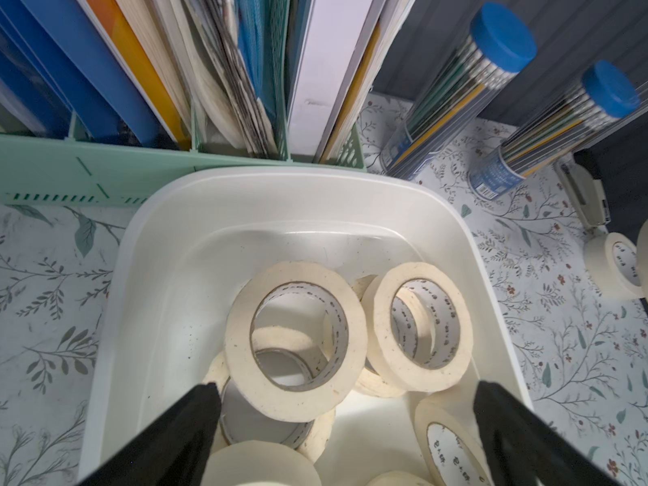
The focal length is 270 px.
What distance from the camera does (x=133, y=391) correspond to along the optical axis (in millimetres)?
195

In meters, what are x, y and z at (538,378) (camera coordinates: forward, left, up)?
(0.353, -0.295, -0.174)

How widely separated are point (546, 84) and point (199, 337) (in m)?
0.703

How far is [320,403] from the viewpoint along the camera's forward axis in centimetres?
20.8

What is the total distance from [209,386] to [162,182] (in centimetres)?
22.1

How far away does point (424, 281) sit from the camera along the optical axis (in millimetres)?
278

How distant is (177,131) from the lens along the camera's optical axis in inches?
11.17

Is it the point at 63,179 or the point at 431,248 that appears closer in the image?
the point at 63,179

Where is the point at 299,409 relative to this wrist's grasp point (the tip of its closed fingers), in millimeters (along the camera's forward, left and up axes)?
(107, 24, -64)

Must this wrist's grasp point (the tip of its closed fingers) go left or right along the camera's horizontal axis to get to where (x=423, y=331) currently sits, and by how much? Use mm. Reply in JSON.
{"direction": "right", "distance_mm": 103}

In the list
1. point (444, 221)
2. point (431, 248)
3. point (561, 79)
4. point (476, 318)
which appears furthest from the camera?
point (561, 79)

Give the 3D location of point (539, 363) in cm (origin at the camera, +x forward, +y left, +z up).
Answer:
(36.3, -30.5, -16.0)

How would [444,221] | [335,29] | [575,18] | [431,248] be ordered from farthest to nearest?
[575,18] > [431,248] > [444,221] > [335,29]

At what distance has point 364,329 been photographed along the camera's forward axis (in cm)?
23.8

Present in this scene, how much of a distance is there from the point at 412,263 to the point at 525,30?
0.785 ft

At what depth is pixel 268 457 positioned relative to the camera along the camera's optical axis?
0.201 m

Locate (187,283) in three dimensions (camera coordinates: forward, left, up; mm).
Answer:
(279, 133, -37)

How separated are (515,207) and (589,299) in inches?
7.44

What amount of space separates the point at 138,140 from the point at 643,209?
2.874 ft

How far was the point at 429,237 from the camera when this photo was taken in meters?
0.326

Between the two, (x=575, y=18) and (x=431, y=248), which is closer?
(x=431, y=248)

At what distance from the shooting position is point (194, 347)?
10.34 inches

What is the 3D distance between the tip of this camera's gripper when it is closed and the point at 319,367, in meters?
0.166

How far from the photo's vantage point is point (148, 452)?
68 millimetres

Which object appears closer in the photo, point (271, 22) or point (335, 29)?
point (335, 29)

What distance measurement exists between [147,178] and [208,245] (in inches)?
3.02

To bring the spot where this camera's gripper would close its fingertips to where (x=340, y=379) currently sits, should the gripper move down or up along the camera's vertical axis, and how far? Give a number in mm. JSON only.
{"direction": "down", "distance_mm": 52}
